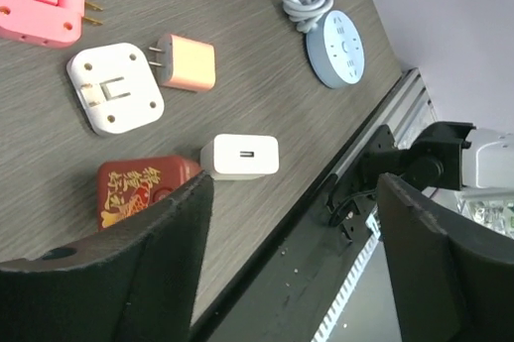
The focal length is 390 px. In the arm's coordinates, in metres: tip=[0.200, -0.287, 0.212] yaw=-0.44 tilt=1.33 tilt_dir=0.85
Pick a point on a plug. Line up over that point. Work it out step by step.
Plug: at (185, 61)
Going straight down, the gripper lands at: (89, 216)
Offset right in the picture: about 0.044 m
Offset up in the picture: about 0.129 m
Picture right, in the arm's axes = (cos(yaw), sin(yaw)) = (cos(-0.44), sin(-0.44)) = (0.905, -0.426)
Picture up, in the arm's axes = (-sin(yaw), cos(yaw)) = (0.426, 0.905)
Move = offset right * picture right + offset up * picture up = 0.044 * (0.905, -0.426) + 0.129 * (0.426, 0.905) = (0.095, 0.098) m
New position = tip + move = (0.200, -0.287) + (0.095, 0.098) = (0.295, -0.189) m
Length of the move = sqrt(0.095^2 + 0.098^2) = 0.136 m
Lined up to begin with (within 0.02 m)? 0.136 >= 0.02, so no
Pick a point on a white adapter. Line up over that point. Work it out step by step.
White adapter: at (117, 88)
Going straight down, the gripper lands at: (89, 216)
Offset right in the picture: about -0.002 m
Offset up in the picture: about 0.092 m
Picture right, in the arm's axes = (cos(yaw), sin(yaw)) = (cos(-0.44), sin(-0.44)) = (0.905, -0.426)
Picture up, in the arm's axes = (-sin(yaw), cos(yaw)) = (0.426, 0.905)
Move = offset right * picture right + offset up * picture up = -0.002 * (0.905, -0.426) + 0.092 * (0.426, 0.905) = (0.037, 0.084) m
New position = tip + move = (0.200, -0.287) + (0.037, 0.084) = (0.237, -0.203) m
Length of the move = sqrt(0.037^2 + 0.084^2) = 0.092 m
Lined up to begin with (within 0.02 m)? 0.092 >= 0.02, so no
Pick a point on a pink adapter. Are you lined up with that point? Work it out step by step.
Pink adapter: at (38, 4)
Going straight down, the gripper lands at: (89, 216)
Offset right in the picture: about -0.063 m
Offset up in the picture: about 0.133 m
Picture right, in the arm's axes = (cos(yaw), sin(yaw)) = (cos(-0.44), sin(-0.44)) = (0.905, -0.426)
Picture up, in the arm's axes = (-sin(yaw), cos(yaw)) = (0.426, 0.905)
Move = offset right * picture right + offset up * picture up = -0.063 * (0.905, -0.426) + 0.133 * (0.426, 0.905) = (0.000, 0.147) m
New position = tip + move = (0.200, -0.287) + (0.000, 0.147) = (0.200, -0.140) m
Length of the move = sqrt(0.000^2 + 0.147^2) = 0.147 m
Lined up (within 0.02 m)? 0.147 >= 0.02, so no
